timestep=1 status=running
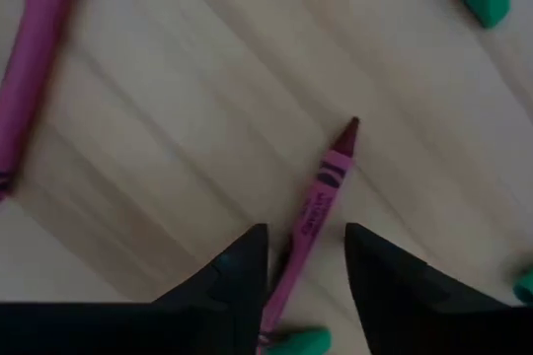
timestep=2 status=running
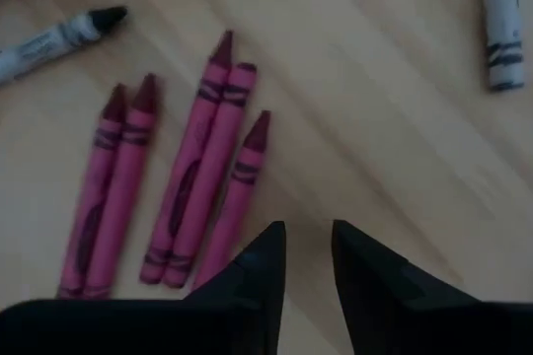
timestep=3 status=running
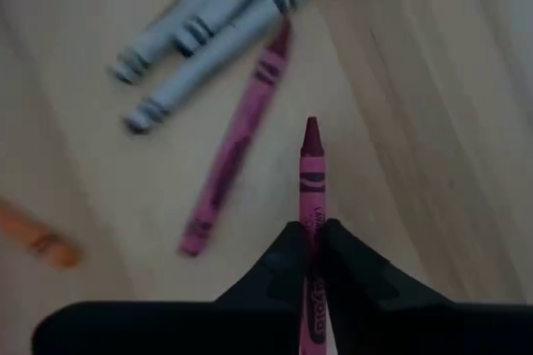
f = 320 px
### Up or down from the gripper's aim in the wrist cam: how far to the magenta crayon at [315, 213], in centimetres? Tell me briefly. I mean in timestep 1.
Estimate: 0.9 cm up.

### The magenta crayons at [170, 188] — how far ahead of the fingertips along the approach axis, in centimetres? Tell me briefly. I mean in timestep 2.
0.6 cm or so.

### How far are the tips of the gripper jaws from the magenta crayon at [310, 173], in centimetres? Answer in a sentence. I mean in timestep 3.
I'd put it at 2.3 cm.

